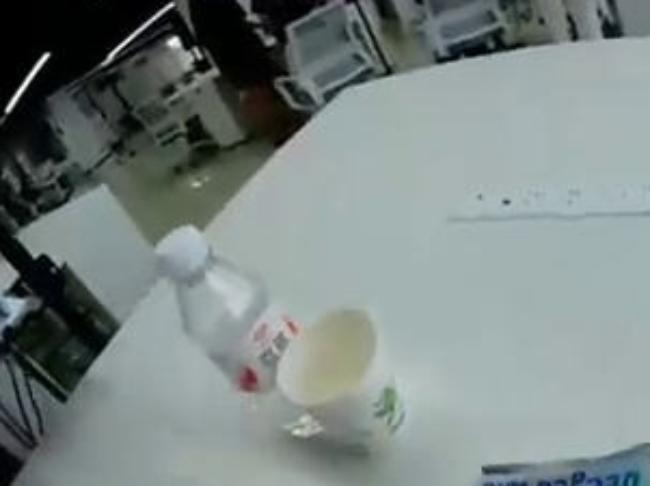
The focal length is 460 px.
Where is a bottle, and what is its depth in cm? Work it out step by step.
Location: (229, 314)
Edge pixels: (165, 239), (276, 366)
Size in the image = √((276 - 165)² + (366 - 239)²) = 169 px
Actual size ≈ 10.5 cm
Depth = focal length · actual size / size in the image = 460 · 10.5 / 169 = 28.6 cm
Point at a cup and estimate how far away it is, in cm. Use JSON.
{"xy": [335, 374], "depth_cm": 26.6}
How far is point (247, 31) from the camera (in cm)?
283.7
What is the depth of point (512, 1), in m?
2.205
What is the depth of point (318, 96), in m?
2.562
